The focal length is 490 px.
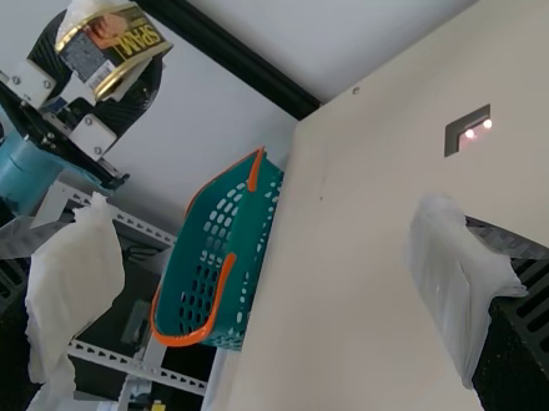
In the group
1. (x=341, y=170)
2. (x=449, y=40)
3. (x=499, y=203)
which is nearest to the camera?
(x=499, y=203)

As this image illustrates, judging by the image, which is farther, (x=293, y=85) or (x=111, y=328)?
(x=111, y=328)

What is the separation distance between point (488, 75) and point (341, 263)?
295 millimetres

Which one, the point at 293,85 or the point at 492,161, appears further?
the point at 293,85

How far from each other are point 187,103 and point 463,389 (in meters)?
0.849

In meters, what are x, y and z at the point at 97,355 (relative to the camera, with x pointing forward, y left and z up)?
(1.261, 0.456, -0.389)

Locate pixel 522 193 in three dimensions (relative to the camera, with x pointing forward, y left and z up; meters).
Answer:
(0.467, -0.241, 0.012)

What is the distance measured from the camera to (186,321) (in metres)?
0.979

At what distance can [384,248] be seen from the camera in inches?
23.41

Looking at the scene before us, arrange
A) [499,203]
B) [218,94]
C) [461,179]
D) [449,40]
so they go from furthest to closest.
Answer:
[218,94] → [449,40] → [461,179] → [499,203]

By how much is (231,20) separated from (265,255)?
41.1 cm

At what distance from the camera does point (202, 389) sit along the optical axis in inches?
55.33

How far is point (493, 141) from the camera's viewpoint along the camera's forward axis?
528 millimetres

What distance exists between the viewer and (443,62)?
0.669m

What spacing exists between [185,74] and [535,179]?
738mm

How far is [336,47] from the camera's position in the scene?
33.92 inches

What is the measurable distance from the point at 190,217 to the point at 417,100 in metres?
0.583

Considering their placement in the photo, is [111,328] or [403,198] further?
[111,328]

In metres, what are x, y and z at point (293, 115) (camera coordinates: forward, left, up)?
(0.962, -0.038, 0.175)

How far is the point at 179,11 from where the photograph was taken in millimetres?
826

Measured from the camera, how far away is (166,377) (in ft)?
4.392

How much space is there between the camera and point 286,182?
89.3 centimetres

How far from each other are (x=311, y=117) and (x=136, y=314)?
787 millimetres
